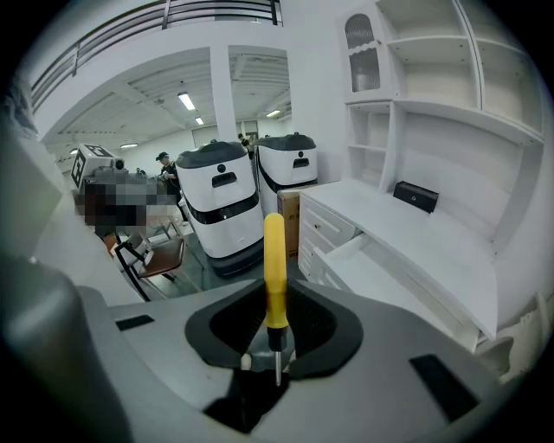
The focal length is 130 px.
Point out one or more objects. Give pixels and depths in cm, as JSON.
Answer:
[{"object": "yellow handle", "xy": [274, 260], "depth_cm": 10.7}]

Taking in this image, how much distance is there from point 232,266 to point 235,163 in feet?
2.552

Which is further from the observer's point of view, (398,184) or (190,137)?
(190,137)

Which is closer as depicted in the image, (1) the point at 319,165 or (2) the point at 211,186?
(2) the point at 211,186

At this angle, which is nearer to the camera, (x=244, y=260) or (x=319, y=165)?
(x=244, y=260)

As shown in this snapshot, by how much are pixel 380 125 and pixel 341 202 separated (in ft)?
2.077

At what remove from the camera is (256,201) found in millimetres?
1024

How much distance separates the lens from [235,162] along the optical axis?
0.770 m

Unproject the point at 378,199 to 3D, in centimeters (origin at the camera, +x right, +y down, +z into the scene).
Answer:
(51.0, -9.5, 56.6)

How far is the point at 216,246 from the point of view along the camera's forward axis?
0.922m

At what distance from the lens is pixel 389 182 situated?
60.8 centimetres

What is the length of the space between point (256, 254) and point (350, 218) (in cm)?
86.7

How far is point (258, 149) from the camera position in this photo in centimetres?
107.7

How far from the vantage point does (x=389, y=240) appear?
33.3 cm

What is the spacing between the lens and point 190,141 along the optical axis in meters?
3.937

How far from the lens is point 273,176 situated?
1060 mm

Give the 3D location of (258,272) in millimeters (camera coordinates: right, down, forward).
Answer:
(-175, 481, 1084)

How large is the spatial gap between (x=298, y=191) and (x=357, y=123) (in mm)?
600
